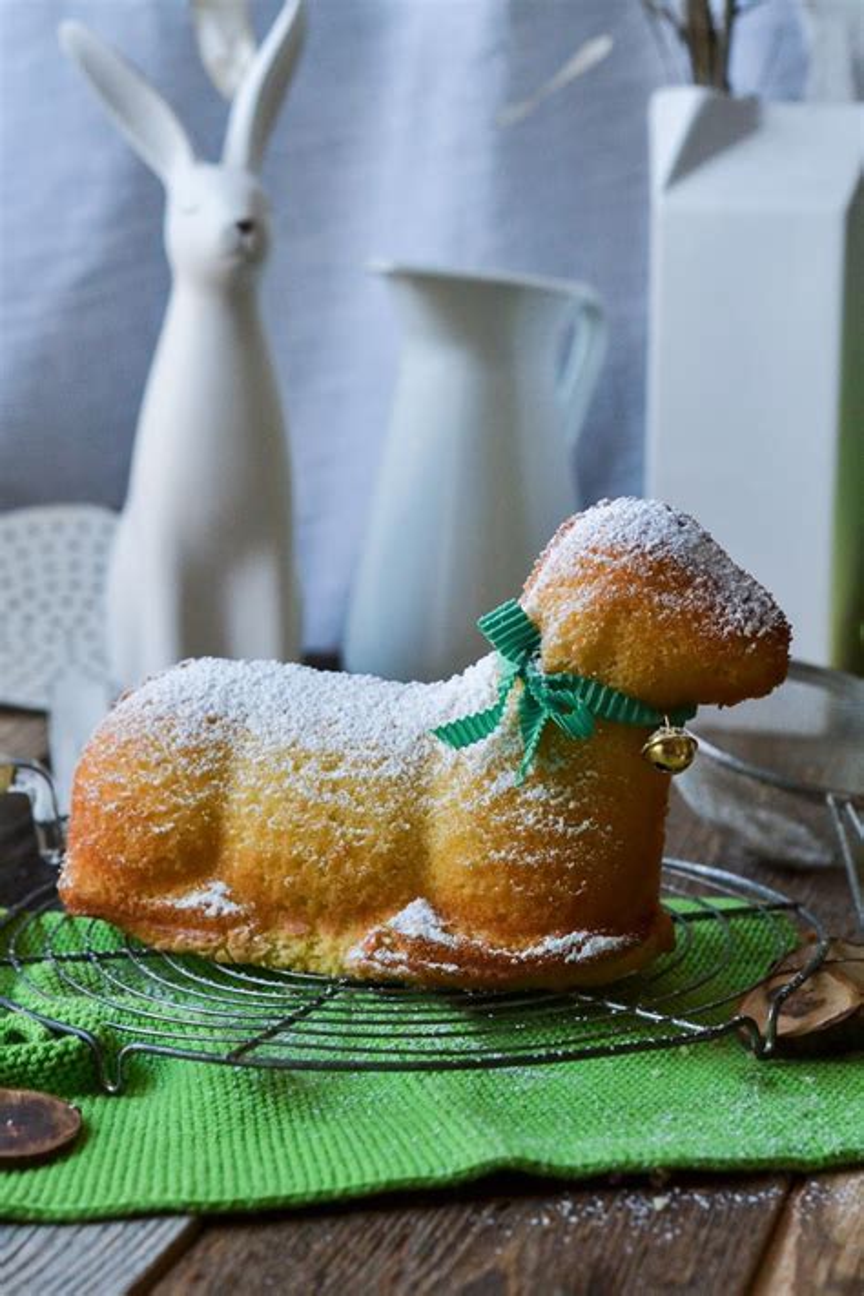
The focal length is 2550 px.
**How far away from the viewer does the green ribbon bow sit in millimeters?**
846

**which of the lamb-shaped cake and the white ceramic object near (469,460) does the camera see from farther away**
white ceramic object

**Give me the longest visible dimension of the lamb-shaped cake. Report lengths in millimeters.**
259

